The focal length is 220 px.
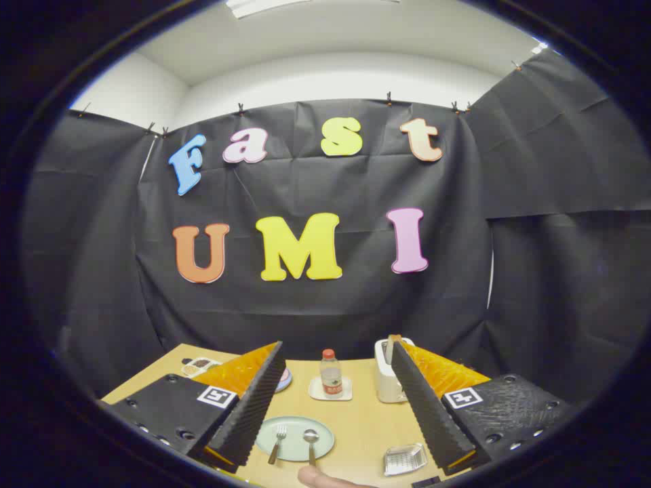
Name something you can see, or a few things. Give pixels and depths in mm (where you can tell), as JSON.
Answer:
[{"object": "wire cutlery holder", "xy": [405, 458]}, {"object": "pale green plate", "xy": [295, 438]}, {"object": "white coaster", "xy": [345, 393], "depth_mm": 525}, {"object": "wooden table", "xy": [364, 423]}, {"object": "white toaster", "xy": [387, 373]}]

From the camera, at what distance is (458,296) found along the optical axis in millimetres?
817

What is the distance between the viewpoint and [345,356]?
85.7 centimetres

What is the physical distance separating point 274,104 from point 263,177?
603 mm

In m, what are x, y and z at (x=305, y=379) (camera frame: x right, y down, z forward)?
(-0.083, 0.549, 0.631)

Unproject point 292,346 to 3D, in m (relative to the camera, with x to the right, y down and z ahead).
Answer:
(-0.157, 0.526, 0.873)

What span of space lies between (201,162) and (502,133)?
60.02 inches

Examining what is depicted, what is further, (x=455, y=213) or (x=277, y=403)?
(x=455, y=213)

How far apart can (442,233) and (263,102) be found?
1.323 m

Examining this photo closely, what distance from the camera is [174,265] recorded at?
0.928 m

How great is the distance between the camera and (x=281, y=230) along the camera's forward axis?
36.42 inches

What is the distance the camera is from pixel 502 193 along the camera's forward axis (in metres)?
0.696

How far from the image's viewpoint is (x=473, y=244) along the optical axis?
81.1 centimetres

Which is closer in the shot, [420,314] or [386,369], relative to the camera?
[386,369]

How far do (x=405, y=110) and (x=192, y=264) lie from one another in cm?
147.2

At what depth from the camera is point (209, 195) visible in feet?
3.152

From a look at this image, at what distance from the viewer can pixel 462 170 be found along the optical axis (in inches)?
33.37
